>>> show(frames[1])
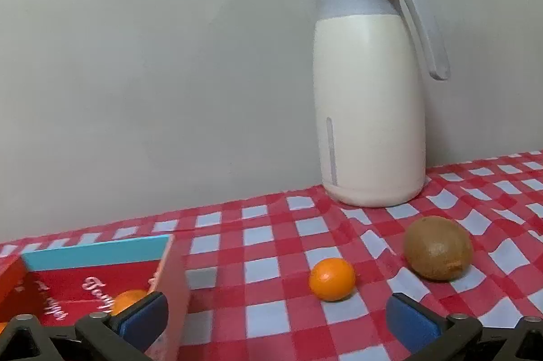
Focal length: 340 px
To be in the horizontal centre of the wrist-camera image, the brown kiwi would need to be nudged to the left.
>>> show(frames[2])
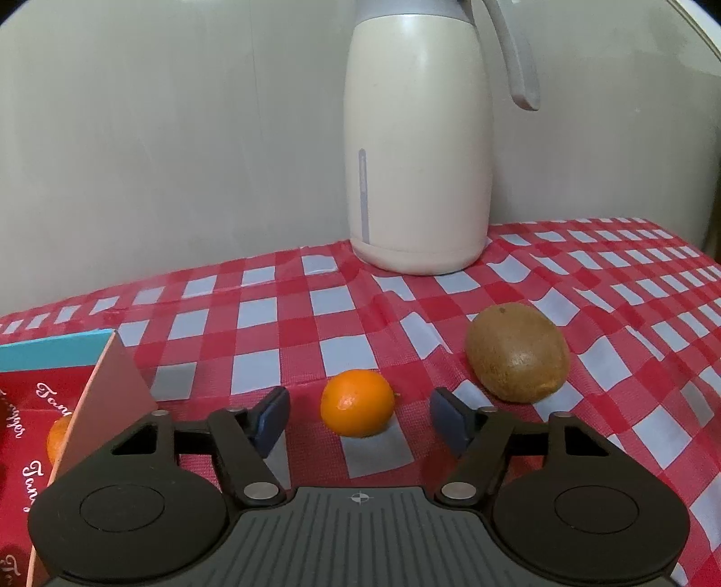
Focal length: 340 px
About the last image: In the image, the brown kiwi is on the right.
